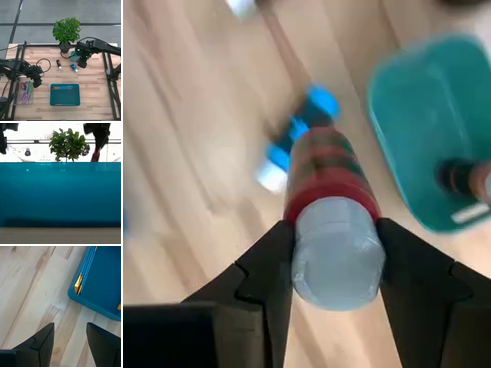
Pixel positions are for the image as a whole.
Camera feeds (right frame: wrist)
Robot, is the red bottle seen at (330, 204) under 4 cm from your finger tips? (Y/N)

Y

